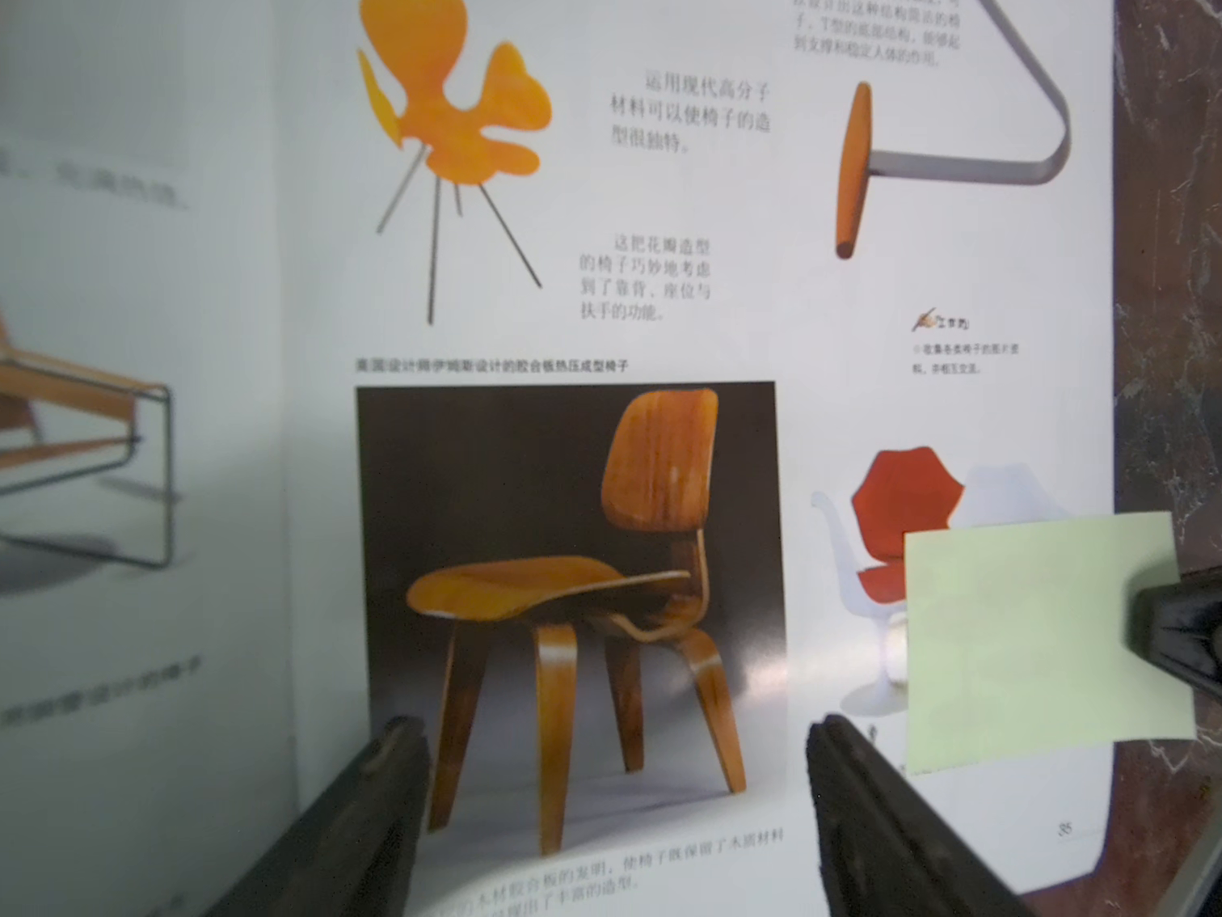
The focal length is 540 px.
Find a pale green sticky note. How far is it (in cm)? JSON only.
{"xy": [1029, 679], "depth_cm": 13.4}
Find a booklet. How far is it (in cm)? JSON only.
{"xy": [447, 325], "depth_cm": 9.9}
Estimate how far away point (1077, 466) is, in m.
0.142
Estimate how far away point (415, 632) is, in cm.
9.7
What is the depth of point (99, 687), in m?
0.077
